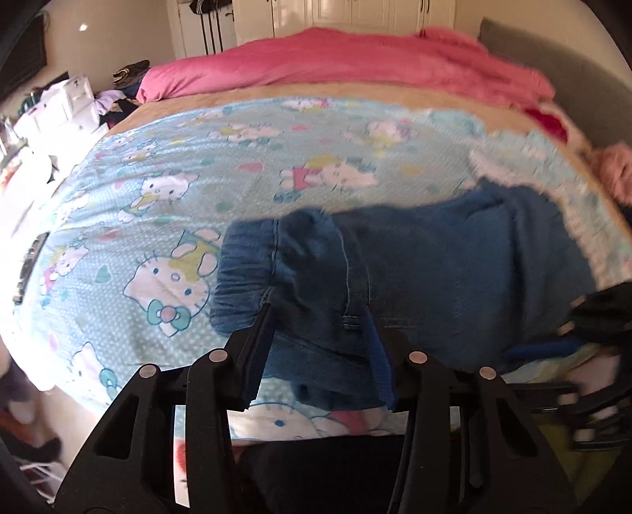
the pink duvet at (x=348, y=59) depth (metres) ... 0.565
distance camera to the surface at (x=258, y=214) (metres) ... 0.246
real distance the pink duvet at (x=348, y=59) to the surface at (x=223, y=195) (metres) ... 0.633
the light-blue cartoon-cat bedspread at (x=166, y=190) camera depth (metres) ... 0.279
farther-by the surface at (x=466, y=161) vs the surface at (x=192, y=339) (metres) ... 0.154
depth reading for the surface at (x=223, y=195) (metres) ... 0.266
